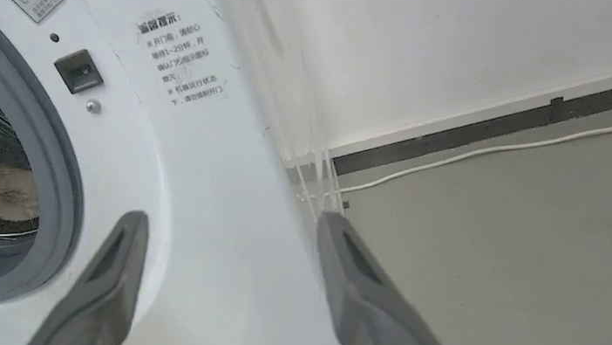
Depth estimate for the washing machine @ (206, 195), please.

It's roughly 26.3 centimeters from the lens.

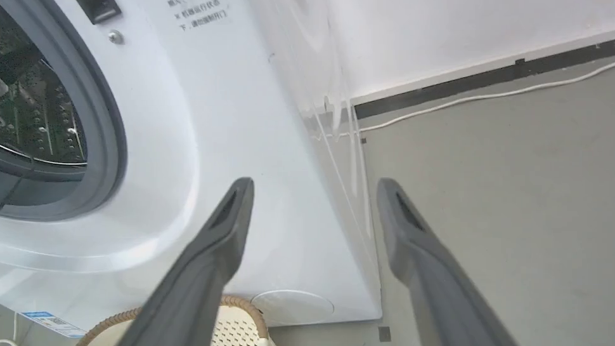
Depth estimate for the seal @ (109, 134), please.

It's roughly 26.0 centimeters from the lens.

